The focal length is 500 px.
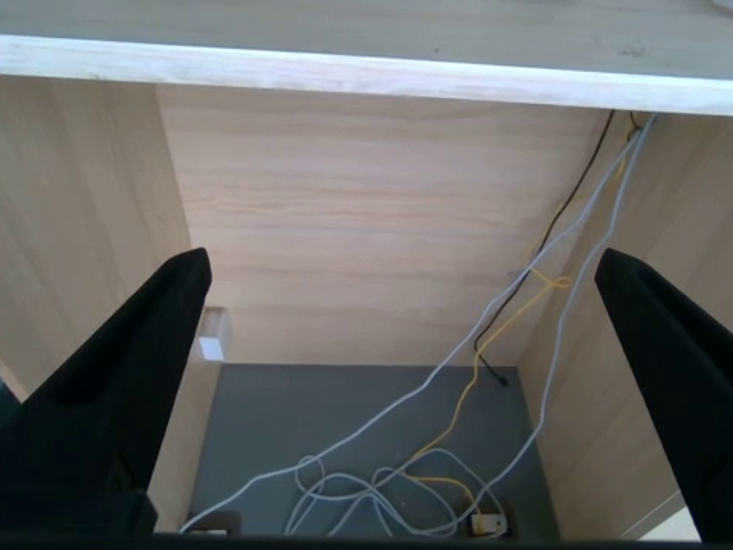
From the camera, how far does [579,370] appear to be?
960mm

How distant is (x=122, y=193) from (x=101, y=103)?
10.8 centimetres

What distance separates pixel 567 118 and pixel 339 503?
82.7 cm

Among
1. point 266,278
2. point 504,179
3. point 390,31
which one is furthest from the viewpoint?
point 266,278

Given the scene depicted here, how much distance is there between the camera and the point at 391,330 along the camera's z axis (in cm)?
115.0

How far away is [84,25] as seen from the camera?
23.2cm

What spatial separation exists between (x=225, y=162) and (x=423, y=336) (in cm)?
59.0

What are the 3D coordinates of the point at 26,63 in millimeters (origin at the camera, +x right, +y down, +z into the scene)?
(-145, -90, 224)

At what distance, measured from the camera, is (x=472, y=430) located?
3.730 ft

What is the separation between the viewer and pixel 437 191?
89.0 cm

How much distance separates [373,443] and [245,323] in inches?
14.95

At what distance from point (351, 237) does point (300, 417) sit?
0.445 meters

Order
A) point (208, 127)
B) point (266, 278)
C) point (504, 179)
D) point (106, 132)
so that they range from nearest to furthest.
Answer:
point (106, 132) < point (208, 127) < point (504, 179) < point (266, 278)

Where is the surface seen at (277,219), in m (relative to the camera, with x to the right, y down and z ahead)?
(-0.154, -0.096, 0.913)

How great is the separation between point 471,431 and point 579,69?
101.4 centimetres

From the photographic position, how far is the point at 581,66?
0.236 metres

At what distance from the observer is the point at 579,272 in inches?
38.03

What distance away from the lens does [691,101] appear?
24.1 centimetres

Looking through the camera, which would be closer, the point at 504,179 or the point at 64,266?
the point at 64,266

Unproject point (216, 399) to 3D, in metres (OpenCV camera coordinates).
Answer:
(-0.335, 0.283, 1.160)

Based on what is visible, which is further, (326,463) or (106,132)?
(326,463)

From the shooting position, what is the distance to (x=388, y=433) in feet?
3.686

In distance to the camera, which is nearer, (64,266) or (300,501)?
(64,266)
